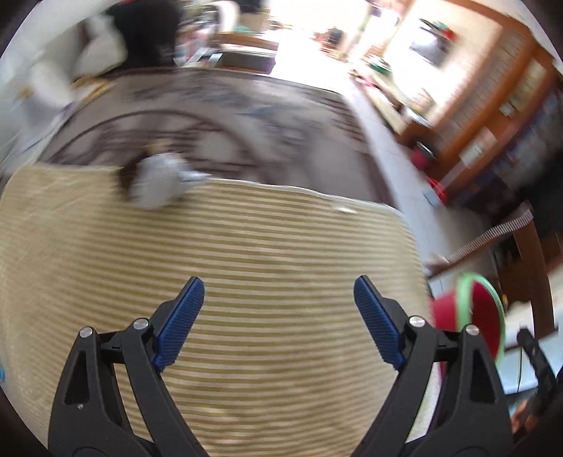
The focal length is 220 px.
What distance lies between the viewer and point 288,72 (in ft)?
7.62

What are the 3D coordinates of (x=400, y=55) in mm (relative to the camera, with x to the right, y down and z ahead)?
(1866, -2569, 2231)

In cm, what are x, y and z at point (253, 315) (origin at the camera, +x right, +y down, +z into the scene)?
(-2.7, 9.5, 20.2)

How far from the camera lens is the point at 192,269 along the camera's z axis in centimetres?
20.8

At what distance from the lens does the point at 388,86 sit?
2.26 metres

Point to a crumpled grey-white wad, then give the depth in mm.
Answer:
(158, 183), 193 mm

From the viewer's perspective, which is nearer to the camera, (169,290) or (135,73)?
(169,290)

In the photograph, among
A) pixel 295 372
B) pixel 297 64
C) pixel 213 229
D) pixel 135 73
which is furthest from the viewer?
pixel 297 64

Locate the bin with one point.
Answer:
(487, 316)

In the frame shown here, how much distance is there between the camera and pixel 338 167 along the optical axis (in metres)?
0.36

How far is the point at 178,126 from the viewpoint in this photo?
31.0 centimetres

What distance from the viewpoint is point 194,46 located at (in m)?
0.90

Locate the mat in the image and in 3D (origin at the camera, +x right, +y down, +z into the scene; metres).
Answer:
(246, 246), at (-0.037, 0.029, 0.238)

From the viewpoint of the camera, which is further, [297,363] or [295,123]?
[295,123]

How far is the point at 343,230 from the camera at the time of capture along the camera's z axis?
286mm

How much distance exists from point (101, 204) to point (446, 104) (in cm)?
287.9

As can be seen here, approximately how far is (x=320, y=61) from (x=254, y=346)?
4192 millimetres

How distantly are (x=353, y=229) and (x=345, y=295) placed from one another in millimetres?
98

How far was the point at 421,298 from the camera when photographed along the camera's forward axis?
26.5 centimetres

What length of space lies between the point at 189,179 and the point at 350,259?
8.70 inches
